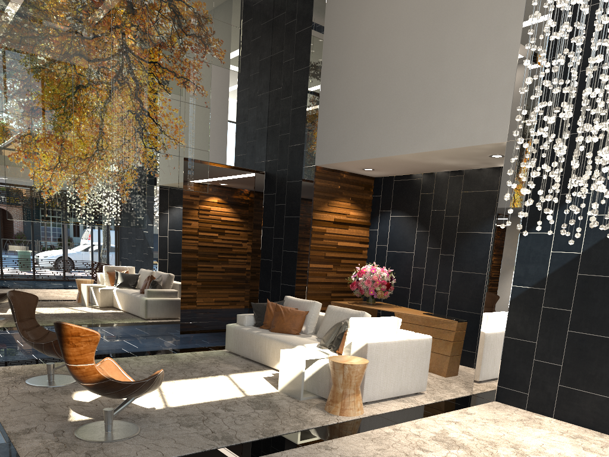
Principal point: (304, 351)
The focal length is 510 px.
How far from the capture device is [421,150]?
6.32 meters

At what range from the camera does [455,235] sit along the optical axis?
751 centimetres

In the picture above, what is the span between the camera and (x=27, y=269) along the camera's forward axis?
694 cm

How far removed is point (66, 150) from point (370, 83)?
3993 mm

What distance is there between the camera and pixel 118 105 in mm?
6389

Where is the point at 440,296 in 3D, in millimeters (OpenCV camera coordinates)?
(2074, -847, 7793)

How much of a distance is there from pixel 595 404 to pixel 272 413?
311 cm

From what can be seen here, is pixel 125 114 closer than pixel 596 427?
No

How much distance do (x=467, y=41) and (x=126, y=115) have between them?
4.17 metres

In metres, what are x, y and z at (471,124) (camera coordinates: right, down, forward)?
(1.88, -2.56, 5.76)

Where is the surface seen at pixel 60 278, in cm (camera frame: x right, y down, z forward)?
(-344, -103, 722)

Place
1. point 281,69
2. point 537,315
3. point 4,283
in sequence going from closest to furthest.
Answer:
1. point 537,315
2. point 4,283
3. point 281,69

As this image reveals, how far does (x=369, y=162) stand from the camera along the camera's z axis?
7.31 m

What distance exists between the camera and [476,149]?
19.4 ft

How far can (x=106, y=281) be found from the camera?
762cm

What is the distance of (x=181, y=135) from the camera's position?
6.96 m

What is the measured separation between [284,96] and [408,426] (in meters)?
6.20

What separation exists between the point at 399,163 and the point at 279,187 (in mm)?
2266

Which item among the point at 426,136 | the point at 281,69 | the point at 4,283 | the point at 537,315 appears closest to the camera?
the point at 537,315

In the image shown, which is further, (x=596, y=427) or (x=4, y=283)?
(x=4, y=283)

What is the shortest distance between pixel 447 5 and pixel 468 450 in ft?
16.7

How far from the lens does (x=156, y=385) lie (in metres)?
4.09

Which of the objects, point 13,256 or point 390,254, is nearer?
point 13,256
